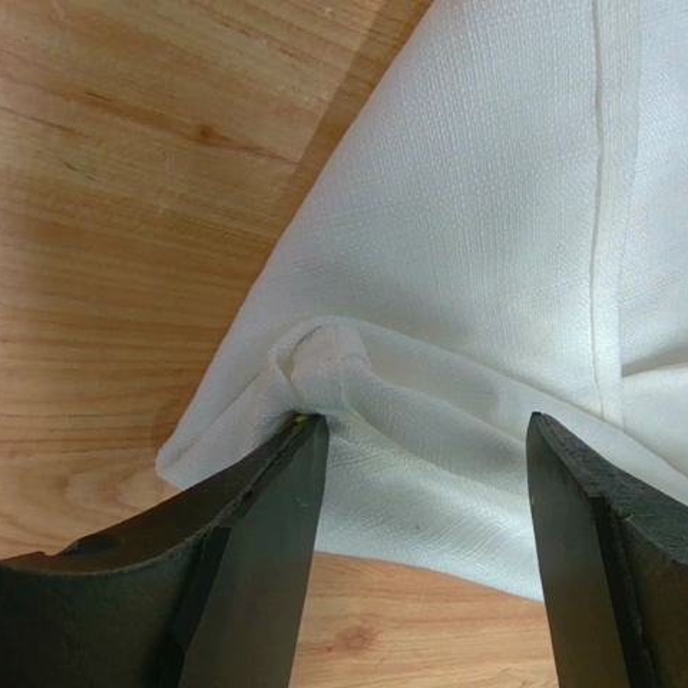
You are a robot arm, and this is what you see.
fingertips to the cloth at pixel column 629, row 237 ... 8.1 centimetres.
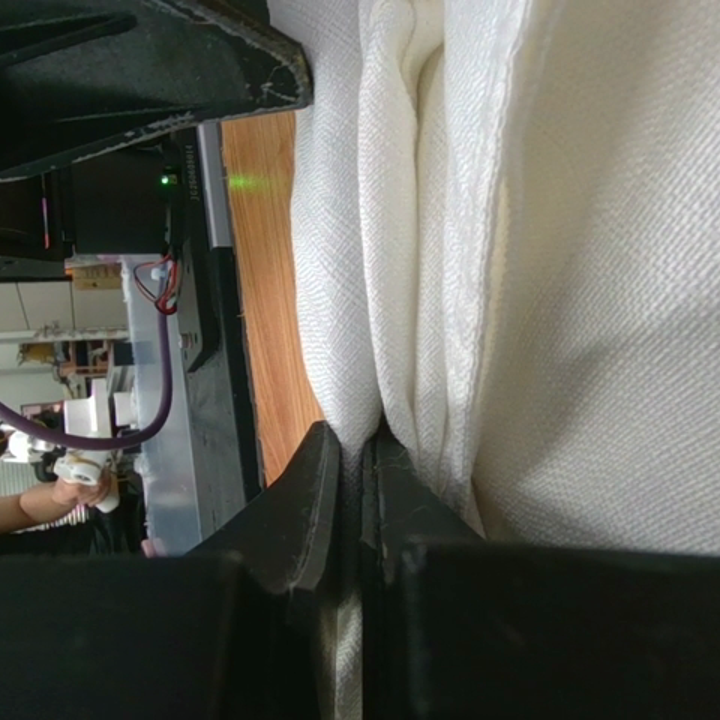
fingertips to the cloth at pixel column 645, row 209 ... 8.3 centimetres.
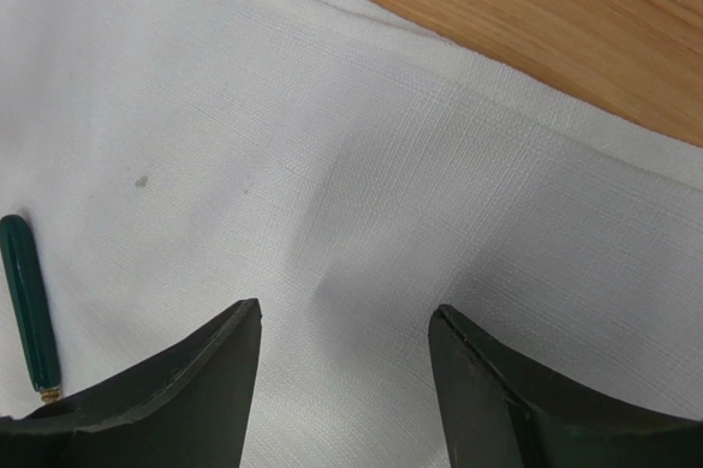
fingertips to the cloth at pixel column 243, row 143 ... 7.4 centimetres.
